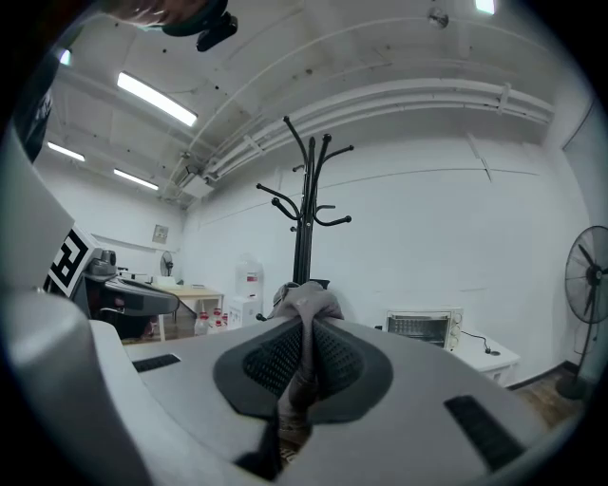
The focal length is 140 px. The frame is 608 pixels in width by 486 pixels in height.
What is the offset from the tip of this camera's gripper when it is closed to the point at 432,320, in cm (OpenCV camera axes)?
(62.7, 32.6, 42.9)

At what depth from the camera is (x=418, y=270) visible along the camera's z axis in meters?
1.001

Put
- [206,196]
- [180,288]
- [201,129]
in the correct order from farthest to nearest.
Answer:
1. [206,196]
2. [180,288]
3. [201,129]

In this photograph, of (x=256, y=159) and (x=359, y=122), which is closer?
(x=359, y=122)

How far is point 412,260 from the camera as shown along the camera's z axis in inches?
40.83

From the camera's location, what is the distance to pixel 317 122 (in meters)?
1.309

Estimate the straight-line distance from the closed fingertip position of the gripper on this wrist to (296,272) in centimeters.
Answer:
32.0

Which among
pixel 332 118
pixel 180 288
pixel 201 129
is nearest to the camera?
pixel 332 118

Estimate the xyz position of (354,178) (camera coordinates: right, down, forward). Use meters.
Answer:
(0.499, -0.712, 1.436)

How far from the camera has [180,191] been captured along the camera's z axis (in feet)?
10.476

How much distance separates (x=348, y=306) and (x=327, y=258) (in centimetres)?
49.5

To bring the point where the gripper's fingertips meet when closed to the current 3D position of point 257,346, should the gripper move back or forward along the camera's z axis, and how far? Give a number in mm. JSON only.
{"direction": "back", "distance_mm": 46}

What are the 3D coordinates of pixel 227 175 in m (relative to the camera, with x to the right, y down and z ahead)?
(-1.950, -1.677, 2.998)

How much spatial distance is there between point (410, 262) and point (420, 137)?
55.50 inches

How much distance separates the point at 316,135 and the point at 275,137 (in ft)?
2.219

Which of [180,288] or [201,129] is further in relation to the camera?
[180,288]

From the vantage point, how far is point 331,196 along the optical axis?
1537mm

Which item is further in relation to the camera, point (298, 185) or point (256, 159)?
point (256, 159)

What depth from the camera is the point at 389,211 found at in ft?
3.953

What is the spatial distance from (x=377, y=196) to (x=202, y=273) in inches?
137.34

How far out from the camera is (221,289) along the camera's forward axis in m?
2.243

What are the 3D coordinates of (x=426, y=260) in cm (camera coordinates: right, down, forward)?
(95.8, 13.0, 98.0)

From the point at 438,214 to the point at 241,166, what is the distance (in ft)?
11.238

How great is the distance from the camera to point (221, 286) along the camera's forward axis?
2250 millimetres

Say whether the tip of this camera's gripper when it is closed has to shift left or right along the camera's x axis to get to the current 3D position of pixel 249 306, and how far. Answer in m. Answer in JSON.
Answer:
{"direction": "left", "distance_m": 0.700}

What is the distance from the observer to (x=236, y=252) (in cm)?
219.1

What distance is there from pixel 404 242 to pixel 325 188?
1.020m
